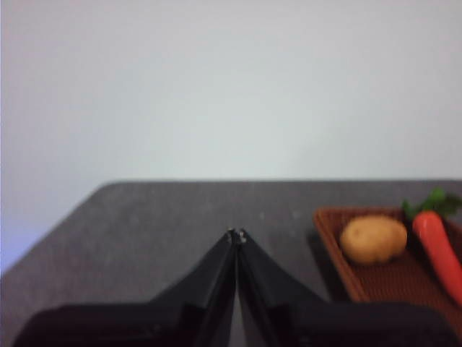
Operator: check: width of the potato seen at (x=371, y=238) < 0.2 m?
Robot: yep
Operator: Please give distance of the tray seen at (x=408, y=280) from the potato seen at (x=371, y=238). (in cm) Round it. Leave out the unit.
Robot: 7
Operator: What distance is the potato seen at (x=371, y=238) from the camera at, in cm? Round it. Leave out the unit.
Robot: 43
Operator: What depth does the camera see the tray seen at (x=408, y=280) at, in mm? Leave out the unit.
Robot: 420
